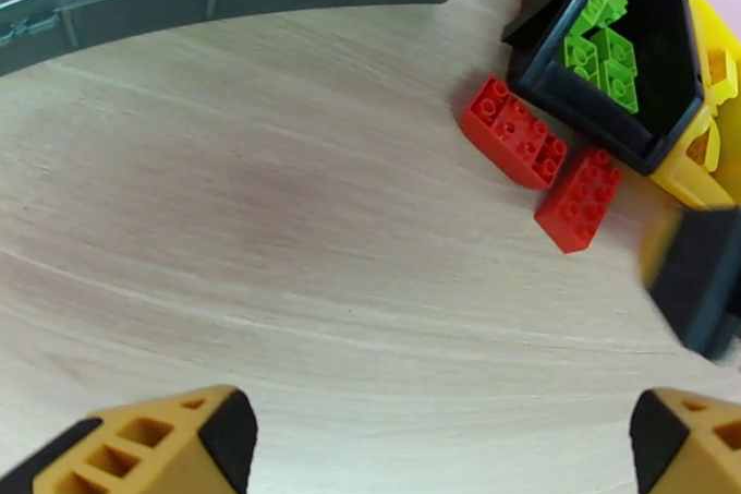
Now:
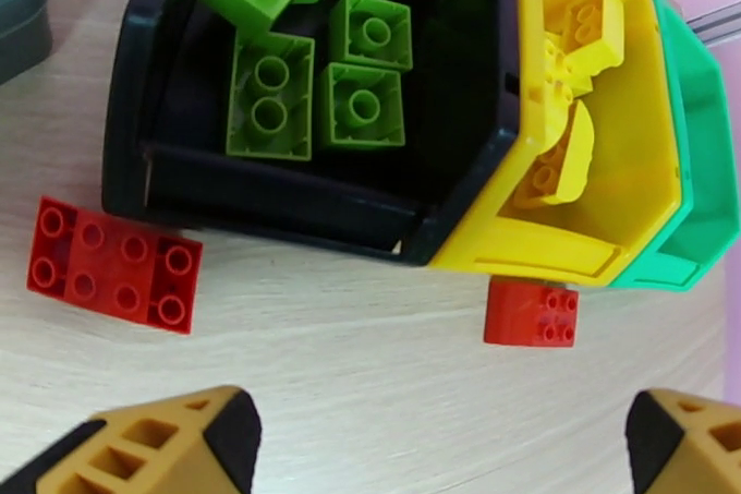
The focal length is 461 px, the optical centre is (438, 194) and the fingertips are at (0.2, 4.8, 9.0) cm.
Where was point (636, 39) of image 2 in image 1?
out of view
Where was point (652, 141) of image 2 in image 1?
out of view
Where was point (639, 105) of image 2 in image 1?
out of view
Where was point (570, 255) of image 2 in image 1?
[715, 196]
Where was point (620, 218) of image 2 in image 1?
[738, 187]
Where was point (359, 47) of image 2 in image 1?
[614, 57]
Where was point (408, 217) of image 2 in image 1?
[650, 138]
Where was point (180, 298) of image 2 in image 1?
[555, 163]
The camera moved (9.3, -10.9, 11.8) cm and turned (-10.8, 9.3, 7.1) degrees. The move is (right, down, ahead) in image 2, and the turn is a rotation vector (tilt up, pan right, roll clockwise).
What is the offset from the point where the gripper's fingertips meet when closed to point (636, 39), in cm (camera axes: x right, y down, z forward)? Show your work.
Same point in image 1: out of view, so can't triangulate
Estimated depth ≈ 23.8 cm
Right of the camera ≈ 11.6 cm
Down from the camera ≈ -9.0 cm
From the fingertips = (right, down, depth) − fingertips = (11.6, -9.0, 23.8) − (0.2, 4.8, 9.0) = (11.4, -13.8, 14.8) cm
Would the fingertips close on that exact spot? no
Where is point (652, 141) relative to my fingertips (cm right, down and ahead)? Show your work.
Same point in image 1: out of view, so can't triangulate
Estimated depth ≈ 22.3 cm
Right of the camera ≈ 11.3 cm
Down from the camera ≈ -2.8 cm
From the fingertips = (right, down, depth) − fingertips = (11.3, -2.8, 22.3) − (0.2, 4.8, 9.0) = (11.1, -7.6, 13.3) cm
Would the fingertips close on that exact spot? no
